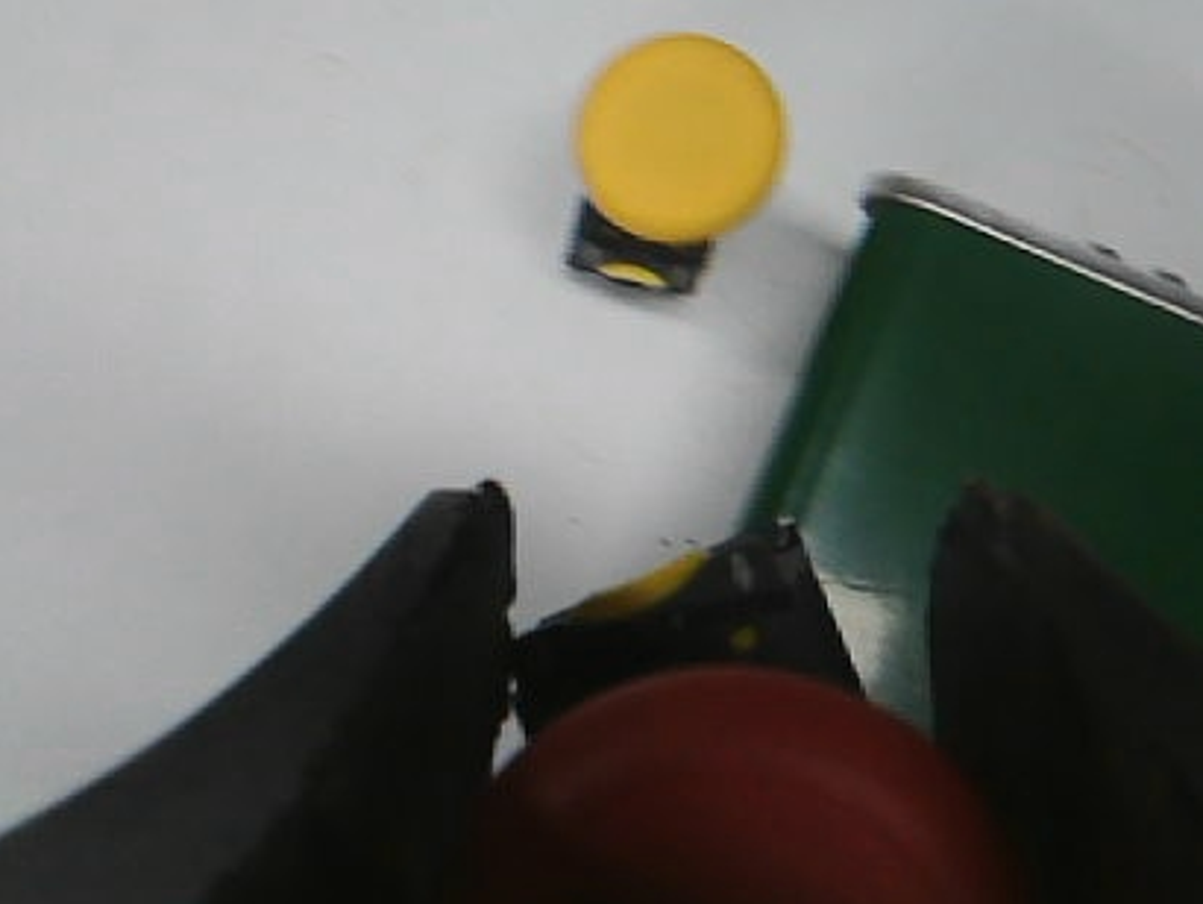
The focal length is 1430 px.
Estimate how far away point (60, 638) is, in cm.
29.2
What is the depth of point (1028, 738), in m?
0.104
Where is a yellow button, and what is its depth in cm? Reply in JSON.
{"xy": [682, 118], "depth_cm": 25.3}
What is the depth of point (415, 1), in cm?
32.7
